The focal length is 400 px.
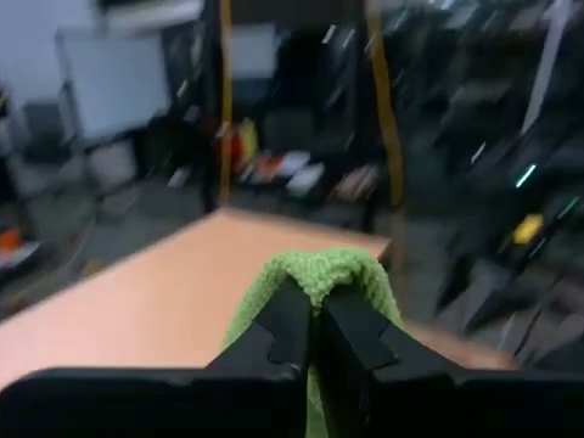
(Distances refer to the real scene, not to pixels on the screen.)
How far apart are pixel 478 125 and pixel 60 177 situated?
399.6 cm

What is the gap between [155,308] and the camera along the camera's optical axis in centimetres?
105.4

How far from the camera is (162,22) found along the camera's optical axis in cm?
397.7

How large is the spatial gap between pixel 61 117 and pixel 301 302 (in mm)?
4307

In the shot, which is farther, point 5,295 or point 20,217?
point 20,217

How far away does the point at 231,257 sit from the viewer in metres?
1.308

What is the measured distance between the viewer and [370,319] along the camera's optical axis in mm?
75

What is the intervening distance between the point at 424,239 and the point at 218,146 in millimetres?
1754

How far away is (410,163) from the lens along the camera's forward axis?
3604mm

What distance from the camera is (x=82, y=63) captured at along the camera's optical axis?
10.926ft

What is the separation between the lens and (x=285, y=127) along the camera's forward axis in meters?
3.252

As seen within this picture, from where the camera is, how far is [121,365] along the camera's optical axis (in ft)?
2.802

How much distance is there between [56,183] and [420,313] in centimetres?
371.4

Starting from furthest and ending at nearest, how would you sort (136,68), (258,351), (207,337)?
(136,68), (207,337), (258,351)

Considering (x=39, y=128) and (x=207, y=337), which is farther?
(x=39, y=128)

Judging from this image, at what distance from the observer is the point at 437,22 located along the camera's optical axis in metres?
3.234

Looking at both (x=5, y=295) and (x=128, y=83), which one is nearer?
(x=5, y=295)

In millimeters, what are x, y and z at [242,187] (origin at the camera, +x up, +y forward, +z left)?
(197, 2505, 317)

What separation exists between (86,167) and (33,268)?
4.128 ft

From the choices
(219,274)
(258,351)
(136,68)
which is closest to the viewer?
(258,351)

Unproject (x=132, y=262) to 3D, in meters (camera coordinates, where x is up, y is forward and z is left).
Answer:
(-0.147, 1.311, 0.544)

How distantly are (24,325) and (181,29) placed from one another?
3.622 metres

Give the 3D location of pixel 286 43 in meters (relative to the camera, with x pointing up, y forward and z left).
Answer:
(1.594, 3.576, 0.054)
